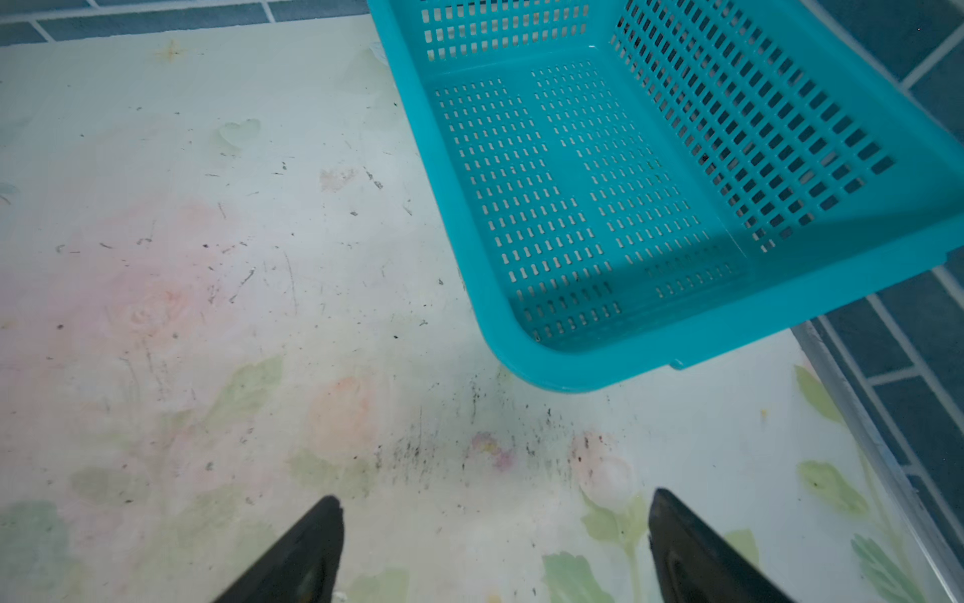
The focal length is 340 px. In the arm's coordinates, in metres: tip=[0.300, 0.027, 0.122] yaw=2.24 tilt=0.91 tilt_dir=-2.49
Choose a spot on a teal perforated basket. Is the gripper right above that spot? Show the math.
Teal perforated basket: at (574, 376)
Spot straight below the gripper: (482, 497)
Error right in the picture ≈ 0.033 m
Error up in the picture ≈ 0.038 m
Picture right, in the arm's axes = (cos(yaw), sin(yaw)) = (cos(2.24), sin(2.24)) = (-0.620, 0.784)
Picture up, in the arm's axes = (-sin(yaw), cos(yaw)) = (-0.784, -0.620)
Move = error right × picture right + error up × picture up = 0.033 × (-0.620, 0.784) + 0.038 × (-0.784, -0.620) = (-0.050, 0.002) m
Goal = tip + move = (0.300, 0.027) + (-0.050, 0.002) = (0.250, 0.029) m
Distance to move = √((-0.050)² + 0.002²) = 0.050 m
Lined up (within 0.02 m)? 0.050 ≥ 0.02, so no
